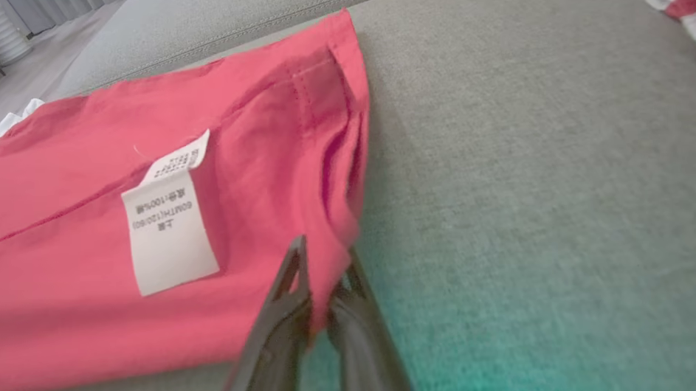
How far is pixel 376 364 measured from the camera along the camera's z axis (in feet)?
0.204

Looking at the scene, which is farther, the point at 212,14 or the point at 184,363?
the point at 212,14

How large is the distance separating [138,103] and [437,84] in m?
0.200

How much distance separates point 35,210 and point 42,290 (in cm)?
7.0

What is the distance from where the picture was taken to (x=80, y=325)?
11.7 cm

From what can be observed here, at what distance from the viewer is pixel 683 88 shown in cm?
14.4

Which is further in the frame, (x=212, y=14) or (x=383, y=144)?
(x=212, y=14)

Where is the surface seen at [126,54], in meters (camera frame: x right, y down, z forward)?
(-0.316, -0.202, 0.503)

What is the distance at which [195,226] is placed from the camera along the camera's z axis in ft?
0.376

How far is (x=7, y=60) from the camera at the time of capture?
8.246 feet

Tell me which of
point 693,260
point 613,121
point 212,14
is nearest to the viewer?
point 693,260

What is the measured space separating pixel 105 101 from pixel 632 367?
31.9 cm

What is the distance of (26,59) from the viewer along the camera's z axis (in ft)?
8.170

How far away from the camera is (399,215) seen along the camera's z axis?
0.424 feet

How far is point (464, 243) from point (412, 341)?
0.036m

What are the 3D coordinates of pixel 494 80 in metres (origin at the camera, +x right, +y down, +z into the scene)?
(0.065, -0.051, 0.171)

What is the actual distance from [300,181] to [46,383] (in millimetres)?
110

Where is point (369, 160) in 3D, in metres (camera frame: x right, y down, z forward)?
(0.008, -0.014, 0.151)

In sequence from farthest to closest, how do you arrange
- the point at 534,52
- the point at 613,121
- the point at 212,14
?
the point at 212,14
the point at 534,52
the point at 613,121

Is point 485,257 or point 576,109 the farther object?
point 576,109

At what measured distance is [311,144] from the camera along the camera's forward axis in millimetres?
139

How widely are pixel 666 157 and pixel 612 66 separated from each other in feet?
0.182

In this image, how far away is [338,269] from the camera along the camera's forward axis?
0.087 metres
